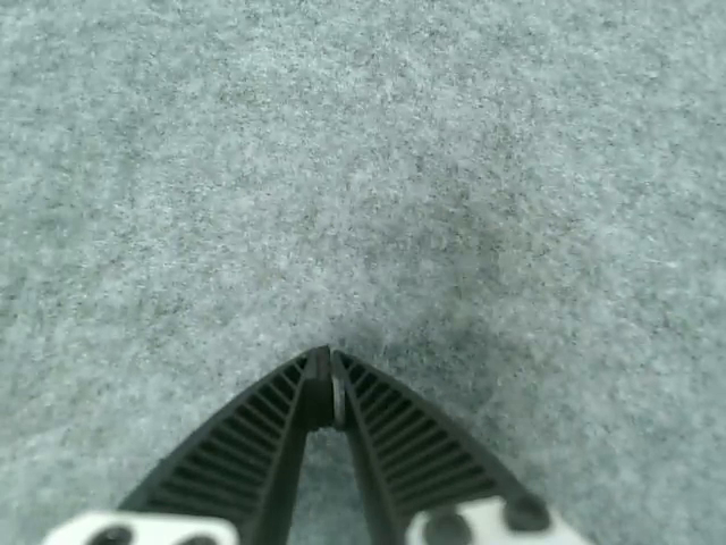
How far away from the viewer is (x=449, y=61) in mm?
200

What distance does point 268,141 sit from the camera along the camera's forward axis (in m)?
0.18

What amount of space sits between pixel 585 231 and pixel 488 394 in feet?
0.23

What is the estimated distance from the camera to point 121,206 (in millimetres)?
161

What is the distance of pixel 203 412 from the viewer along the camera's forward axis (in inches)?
5.68

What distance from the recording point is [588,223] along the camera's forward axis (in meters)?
0.18

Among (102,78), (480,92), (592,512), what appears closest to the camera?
(592,512)

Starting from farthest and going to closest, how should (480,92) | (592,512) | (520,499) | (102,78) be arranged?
(480,92) → (102,78) → (592,512) → (520,499)

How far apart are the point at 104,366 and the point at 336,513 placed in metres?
0.08

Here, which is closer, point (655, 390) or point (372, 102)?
point (655, 390)

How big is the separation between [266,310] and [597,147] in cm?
13.9

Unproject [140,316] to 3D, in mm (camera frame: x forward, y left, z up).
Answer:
(151, 65, -12)

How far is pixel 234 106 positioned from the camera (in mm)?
179

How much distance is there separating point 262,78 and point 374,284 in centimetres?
8.6

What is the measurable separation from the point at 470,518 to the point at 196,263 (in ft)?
0.38

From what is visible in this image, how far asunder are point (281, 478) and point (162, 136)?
125 mm

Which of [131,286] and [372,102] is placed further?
[372,102]

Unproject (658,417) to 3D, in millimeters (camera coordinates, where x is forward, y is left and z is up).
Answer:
(163, -95, -46)

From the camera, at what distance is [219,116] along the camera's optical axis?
0.579 feet

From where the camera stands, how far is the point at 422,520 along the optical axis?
7.4 centimetres

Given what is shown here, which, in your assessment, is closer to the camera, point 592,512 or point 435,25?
point 592,512

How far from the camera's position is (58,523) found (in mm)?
130

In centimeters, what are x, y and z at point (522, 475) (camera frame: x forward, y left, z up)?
(15.1, -4.8, -5.9)
